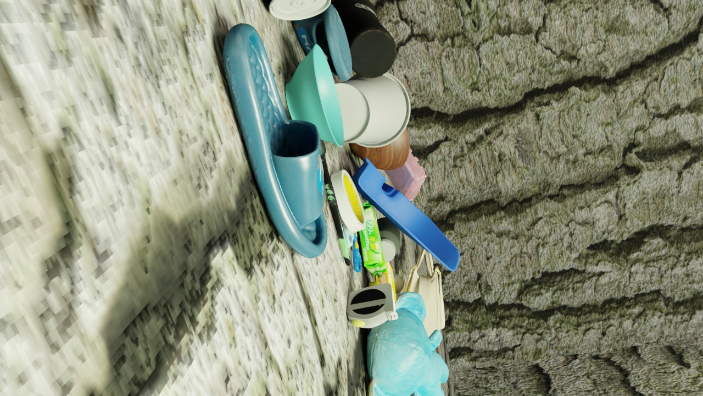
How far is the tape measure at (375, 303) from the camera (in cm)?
66.6
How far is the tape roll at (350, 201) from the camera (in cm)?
74.9
